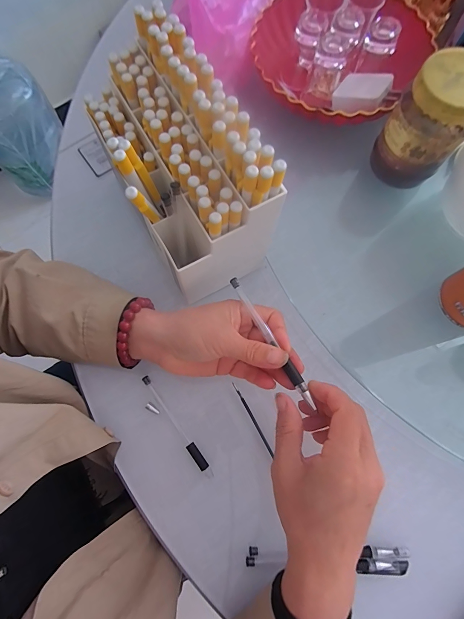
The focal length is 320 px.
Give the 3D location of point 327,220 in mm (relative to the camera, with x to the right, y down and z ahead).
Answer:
(145, -134, 504)

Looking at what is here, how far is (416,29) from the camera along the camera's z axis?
0.406 m

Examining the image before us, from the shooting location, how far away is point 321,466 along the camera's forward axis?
20.6 cm

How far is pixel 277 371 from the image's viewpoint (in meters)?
0.269

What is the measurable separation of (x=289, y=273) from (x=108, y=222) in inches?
12.15

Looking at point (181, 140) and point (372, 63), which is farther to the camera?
point (372, 63)

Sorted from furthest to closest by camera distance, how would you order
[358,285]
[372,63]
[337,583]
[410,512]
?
[358,285], [372,63], [410,512], [337,583]

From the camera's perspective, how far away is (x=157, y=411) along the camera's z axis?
31.9 cm

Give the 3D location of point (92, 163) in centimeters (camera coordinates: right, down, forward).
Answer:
(-18.4, -19.1, 42.2)

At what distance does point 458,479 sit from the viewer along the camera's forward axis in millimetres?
316

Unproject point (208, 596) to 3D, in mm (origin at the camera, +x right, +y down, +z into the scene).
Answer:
(-22, 267, 278)

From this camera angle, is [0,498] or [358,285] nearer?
[0,498]

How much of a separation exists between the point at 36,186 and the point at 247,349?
132.3cm

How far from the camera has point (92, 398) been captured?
0.328 m

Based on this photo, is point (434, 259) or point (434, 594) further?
point (434, 259)

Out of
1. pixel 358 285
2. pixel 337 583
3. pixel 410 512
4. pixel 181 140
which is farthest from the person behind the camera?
pixel 358 285

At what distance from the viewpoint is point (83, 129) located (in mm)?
427

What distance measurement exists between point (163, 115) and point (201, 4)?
14.3 centimetres

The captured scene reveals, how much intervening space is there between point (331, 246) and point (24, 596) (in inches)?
20.80

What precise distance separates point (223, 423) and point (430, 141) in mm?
341

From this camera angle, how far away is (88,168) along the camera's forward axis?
0.423 m

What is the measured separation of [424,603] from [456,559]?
52 millimetres

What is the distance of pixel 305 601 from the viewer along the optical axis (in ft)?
0.661
